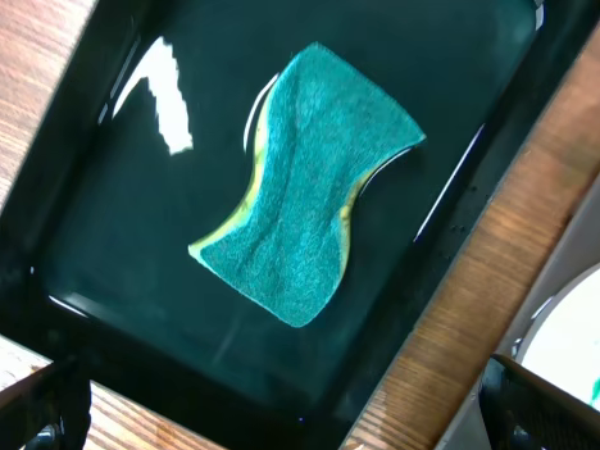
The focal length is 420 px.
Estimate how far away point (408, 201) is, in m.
0.218
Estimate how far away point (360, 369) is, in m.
0.217
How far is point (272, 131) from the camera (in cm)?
18.1
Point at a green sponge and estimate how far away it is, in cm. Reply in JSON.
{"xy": [333, 127], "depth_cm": 18.2}
